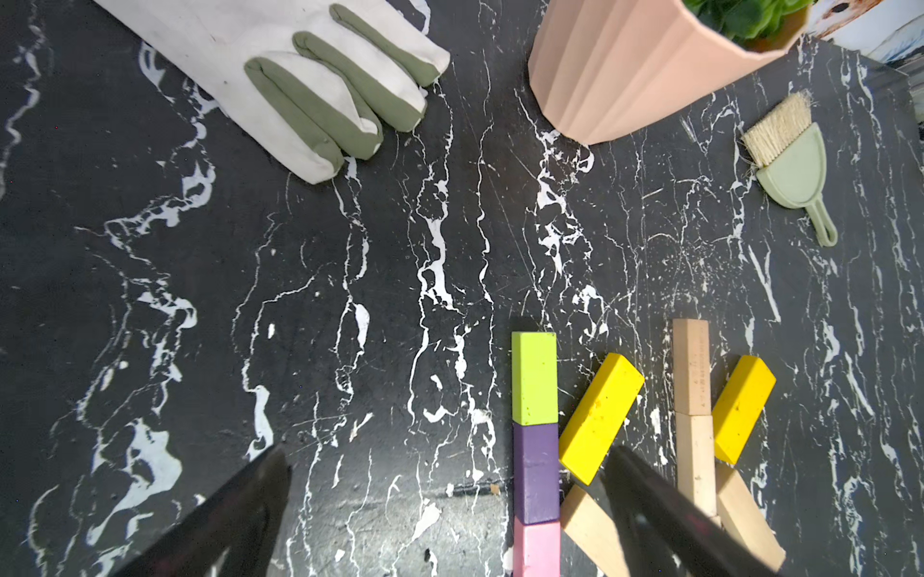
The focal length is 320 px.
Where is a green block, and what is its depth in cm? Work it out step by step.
Position in the image: (534, 345)
Edges: (512, 379), (556, 378)
Size in pixels = sqrt((556 - 512)^2 + (379 - 378)^2) = 44 px
Physical size: about 3.3 cm
Distance = focal length * physical size / size in pixels = 320 * 3.3 / 44 = 24.0 cm
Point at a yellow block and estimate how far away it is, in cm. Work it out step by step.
Position in the image: (601, 411)
Edges: (569, 470), (629, 361)
Size in pixels = sqrt((629 - 569)^2 + (470 - 361)^2) = 124 px
Physical size: about 9.1 cm
Distance = focal length * physical size / size in pixels = 320 * 9.1 / 124 = 23.5 cm
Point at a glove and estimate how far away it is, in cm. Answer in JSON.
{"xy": [303, 67], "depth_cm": 21.2}
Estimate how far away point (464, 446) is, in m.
0.227
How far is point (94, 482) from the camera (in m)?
0.170
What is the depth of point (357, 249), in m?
0.220
